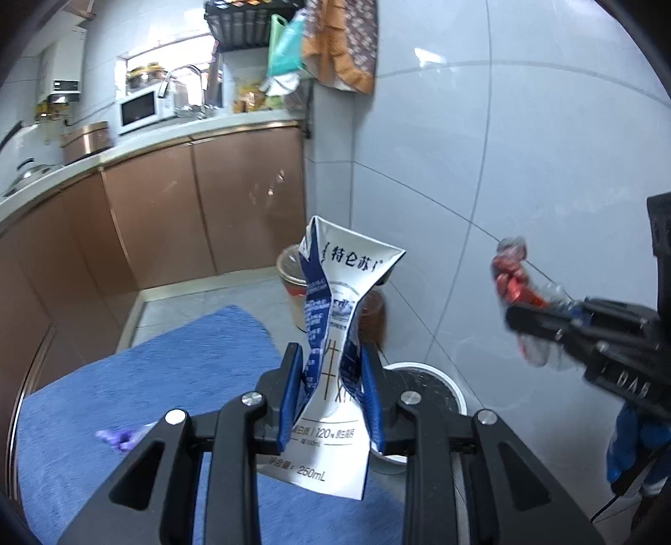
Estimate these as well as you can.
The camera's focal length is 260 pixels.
Operator: Need depth of the white-rimmed trash bin seen at (440, 382) from the camera. Not visible? Then just say 'absent'.
Robot: 53.9 centimeters
Operator: Is the surface at (427, 421) or is the surface at (177, 148) the farther one from the camera?
Robot: the surface at (177, 148)
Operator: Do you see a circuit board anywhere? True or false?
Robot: false
Operator: Give the pixel coordinates of a white tiled wall. Not visible? Then just say 'absent'.
Robot: (503, 168)
